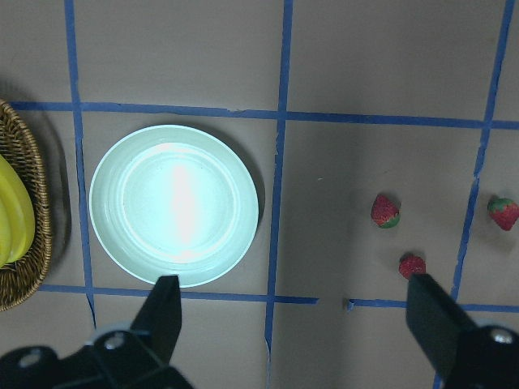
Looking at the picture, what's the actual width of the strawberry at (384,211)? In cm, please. 3.7
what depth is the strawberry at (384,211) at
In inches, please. 17.4
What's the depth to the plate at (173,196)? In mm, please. 458
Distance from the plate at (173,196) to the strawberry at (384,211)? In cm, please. 25.1
